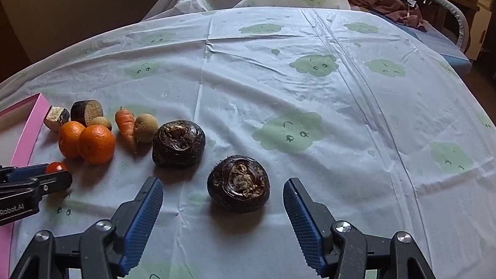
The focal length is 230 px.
The dark fruit appears at a camera distance of 15.0 cm.
The real width of the dark fruit is roughly 4.4 cm.
